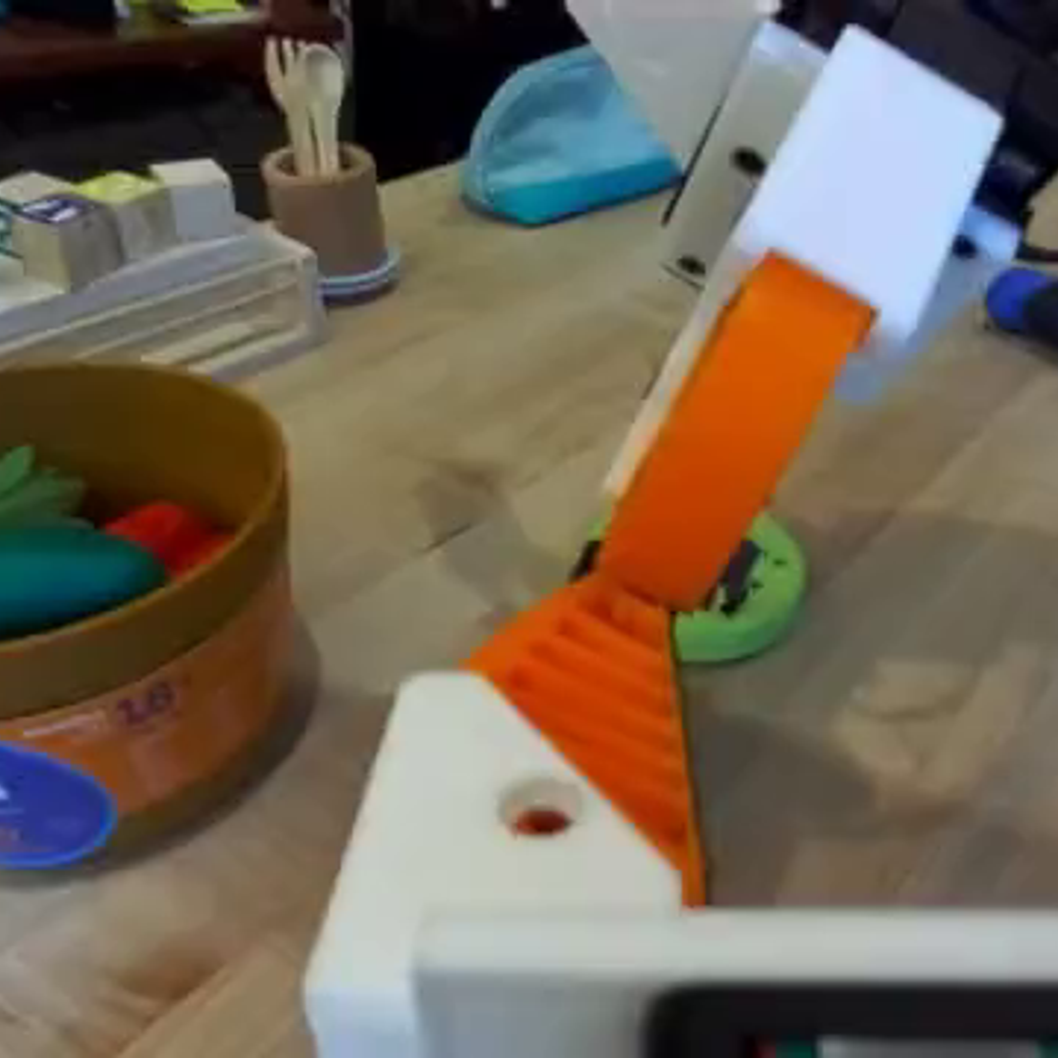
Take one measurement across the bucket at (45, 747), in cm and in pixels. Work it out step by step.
Physical size ~ 15.3 cm
Edge pixels: (7, 370), (27, 869)
Size in the image = sqrt((27 - 7)**2 + (869 - 370)**2) = 499 px
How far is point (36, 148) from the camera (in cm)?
279.6
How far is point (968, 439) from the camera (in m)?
0.551
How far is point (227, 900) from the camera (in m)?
0.307
